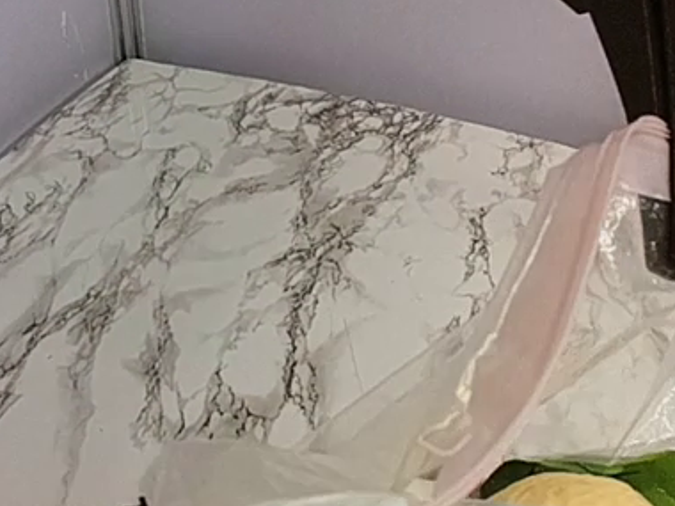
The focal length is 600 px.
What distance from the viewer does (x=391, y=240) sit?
0.510 meters

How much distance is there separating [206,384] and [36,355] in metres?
0.131

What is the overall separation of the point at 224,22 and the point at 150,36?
12.2 cm

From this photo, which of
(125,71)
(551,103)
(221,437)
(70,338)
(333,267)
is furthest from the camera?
(125,71)

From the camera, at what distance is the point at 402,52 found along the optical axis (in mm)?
676

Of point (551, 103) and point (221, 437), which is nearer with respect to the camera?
point (221, 437)

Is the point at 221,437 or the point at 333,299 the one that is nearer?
the point at 221,437

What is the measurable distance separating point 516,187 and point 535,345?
20.25 inches

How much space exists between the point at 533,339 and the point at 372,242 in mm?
415

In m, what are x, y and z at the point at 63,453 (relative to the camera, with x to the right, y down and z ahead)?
(-0.174, 0.131, 0.343)

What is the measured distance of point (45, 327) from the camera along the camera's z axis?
1.361ft

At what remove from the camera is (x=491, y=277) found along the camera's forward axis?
1.586ft

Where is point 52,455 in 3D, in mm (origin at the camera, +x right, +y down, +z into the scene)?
(-181, 132, 340)

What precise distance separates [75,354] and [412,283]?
0.263 metres

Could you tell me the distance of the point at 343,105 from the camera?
0.676m

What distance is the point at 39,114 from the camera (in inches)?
25.45

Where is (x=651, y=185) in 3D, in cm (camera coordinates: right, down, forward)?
(6.5, -1.3, 11.2)

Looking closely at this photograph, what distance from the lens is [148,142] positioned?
1.975 ft

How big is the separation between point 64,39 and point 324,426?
56.6 centimetres

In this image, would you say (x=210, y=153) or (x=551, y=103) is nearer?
(x=210, y=153)

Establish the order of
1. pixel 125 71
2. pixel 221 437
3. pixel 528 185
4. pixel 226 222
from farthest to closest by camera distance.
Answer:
pixel 125 71 > pixel 528 185 > pixel 226 222 > pixel 221 437

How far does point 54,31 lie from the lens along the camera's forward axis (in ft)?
2.068

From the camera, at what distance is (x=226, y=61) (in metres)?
0.755
